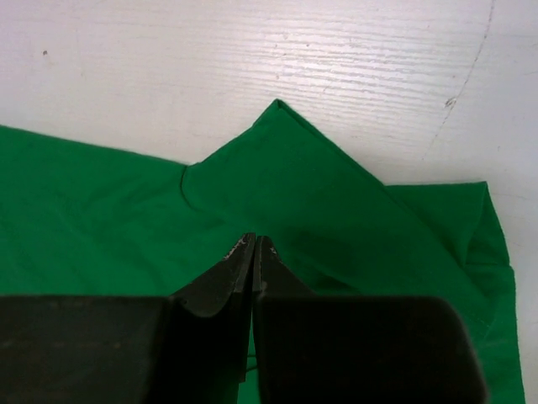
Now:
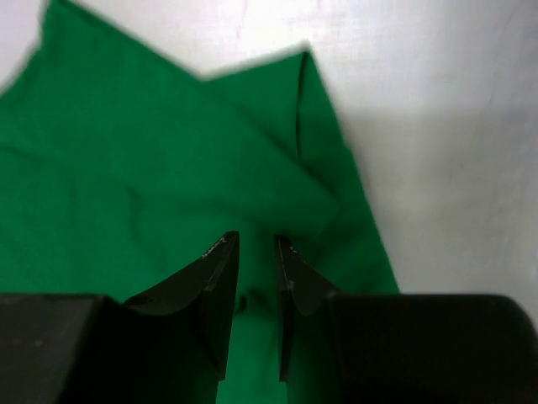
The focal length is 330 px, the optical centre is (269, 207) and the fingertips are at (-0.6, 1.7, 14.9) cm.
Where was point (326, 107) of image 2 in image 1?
[499, 233]
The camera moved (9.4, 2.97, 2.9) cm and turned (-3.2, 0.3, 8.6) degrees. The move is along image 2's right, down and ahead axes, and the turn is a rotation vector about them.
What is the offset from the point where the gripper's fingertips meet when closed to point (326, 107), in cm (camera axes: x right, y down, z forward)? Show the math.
In image 1: (499, 233)
Lens distortion: small
With the camera's turn undone = (499, 233) rotated by (3.2, -0.3, -8.6) degrees = (496, 180)
Shift in x = 496 − 326 = 170 px
Pixels from centre = 496 − 269 = 227 px
Depth = (focal length × move right − pixels from centre × move ahead) / shift = (330 × 9.4 − 227 × 2.9) / 170 = (3102 − 658.3) / 170 = 2443.7 / 170 = 14.4 cm
Right of the camera = (x − centre x) × depth / focal length = (326 − 269) × 14.4 / 330 = 2.5 cm
Down from the camera = (y − centre y) × depth / focal length = (107 − 207) × 14.4 / 330 = -4.4 cm
From the fingertips = (right, down, depth) − fingertips = (2.5, -4.4, 14.4) − (-0.6, 1.7, 14.9) = (3.1, -6.1, -0.5) cm
Between the fingers? no
